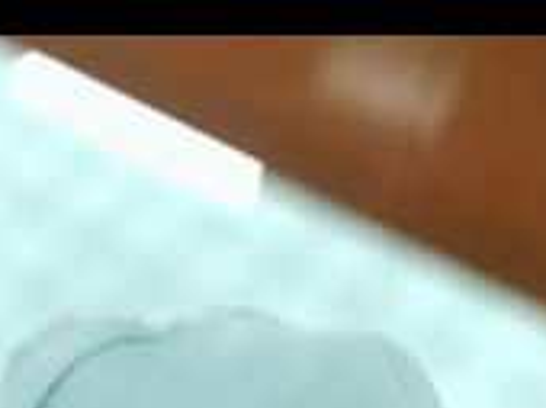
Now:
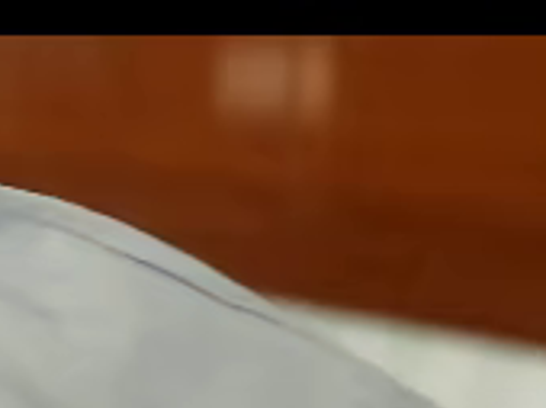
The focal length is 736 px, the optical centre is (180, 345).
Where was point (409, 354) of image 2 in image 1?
out of view
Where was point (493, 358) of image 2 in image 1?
out of view
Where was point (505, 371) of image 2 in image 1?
out of view
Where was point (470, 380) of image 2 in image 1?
out of view
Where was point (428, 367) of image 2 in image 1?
out of view
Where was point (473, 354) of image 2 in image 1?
out of view
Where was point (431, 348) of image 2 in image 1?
out of view
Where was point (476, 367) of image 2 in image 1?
out of view
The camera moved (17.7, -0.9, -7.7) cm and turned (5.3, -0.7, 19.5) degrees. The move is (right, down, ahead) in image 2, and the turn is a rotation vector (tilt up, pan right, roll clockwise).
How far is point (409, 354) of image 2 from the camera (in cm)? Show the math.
In image 1: out of view, so can't triangulate
Depth by eye ≈ 64.6 cm
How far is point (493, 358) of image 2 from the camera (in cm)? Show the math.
In image 1: out of view, so can't triangulate
Depth by eye ≈ 63.0 cm
